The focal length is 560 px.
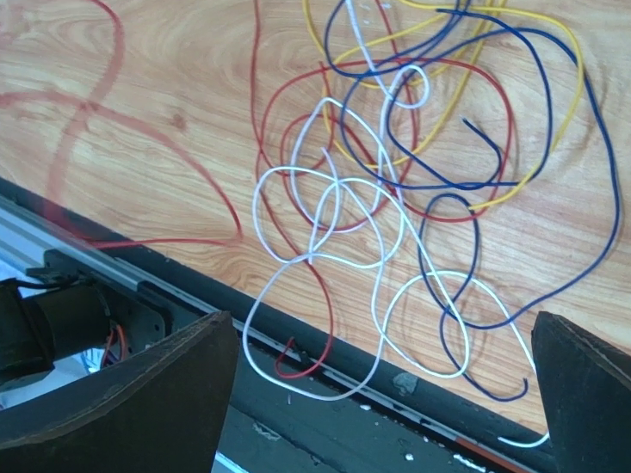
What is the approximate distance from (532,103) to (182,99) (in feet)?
0.887

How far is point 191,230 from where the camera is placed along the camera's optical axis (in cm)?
46.2

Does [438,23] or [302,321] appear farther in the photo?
[302,321]

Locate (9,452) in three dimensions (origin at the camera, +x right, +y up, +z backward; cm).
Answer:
(-3.4, -2.4, -6.5)

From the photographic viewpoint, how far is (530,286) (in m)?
0.283

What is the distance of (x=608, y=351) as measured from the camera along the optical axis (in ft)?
0.339

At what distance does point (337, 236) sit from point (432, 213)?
7.3 centimetres

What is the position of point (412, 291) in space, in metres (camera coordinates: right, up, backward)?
(0.060, -0.034, -0.333)

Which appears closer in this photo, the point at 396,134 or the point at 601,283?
the point at 601,283

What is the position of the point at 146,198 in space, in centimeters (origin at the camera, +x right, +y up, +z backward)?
(-14.0, 3.2, -49.2)

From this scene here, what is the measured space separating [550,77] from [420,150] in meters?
0.081

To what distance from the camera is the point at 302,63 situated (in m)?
0.356

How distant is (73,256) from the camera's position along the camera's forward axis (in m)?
0.586

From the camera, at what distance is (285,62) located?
0.365 meters

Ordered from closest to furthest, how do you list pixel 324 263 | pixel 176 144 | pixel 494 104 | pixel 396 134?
pixel 494 104, pixel 396 134, pixel 324 263, pixel 176 144

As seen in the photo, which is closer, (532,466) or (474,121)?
(474,121)

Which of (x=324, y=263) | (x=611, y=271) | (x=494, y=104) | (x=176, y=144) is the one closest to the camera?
(x=611, y=271)

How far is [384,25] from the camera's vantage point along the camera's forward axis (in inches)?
12.33

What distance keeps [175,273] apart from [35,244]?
221mm

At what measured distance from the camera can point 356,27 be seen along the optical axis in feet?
1.063

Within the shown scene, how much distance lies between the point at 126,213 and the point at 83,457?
0.458m

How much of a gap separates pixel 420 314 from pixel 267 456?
0.654ft

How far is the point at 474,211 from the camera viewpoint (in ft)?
0.972
